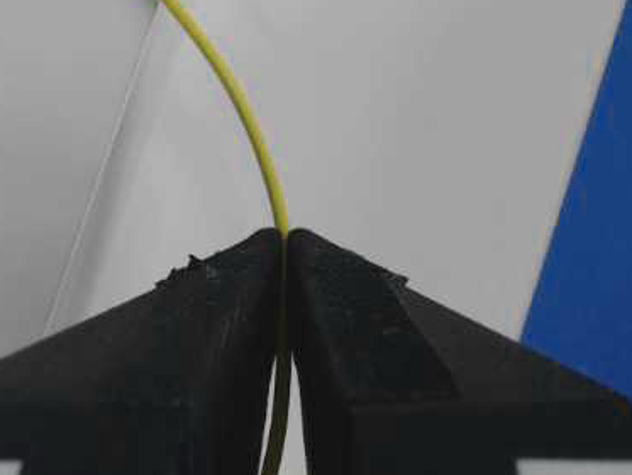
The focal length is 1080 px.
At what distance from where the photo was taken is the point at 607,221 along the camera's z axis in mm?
225

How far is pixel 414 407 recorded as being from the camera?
7.8 centimetres

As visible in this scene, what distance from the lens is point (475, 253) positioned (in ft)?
0.694

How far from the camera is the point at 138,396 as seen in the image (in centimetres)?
7.9

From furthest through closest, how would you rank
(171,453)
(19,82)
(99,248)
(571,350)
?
1. (571,350)
2. (99,248)
3. (19,82)
4. (171,453)

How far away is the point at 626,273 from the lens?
0.226 meters

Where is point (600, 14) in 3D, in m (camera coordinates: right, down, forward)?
(0.056, -0.044, 0.215)

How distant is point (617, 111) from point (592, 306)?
4.0 cm

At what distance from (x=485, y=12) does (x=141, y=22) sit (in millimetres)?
70

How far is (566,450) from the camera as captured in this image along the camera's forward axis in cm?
7.3

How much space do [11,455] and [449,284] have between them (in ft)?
0.483

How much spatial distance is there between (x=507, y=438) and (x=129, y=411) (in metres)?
0.026

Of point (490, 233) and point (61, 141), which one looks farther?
point (490, 233)

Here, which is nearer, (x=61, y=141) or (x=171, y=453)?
(x=171, y=453)

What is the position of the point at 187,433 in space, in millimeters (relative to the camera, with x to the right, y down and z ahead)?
(-9, 13, 74)

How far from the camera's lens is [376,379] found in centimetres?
9.0

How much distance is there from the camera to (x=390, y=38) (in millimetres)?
206
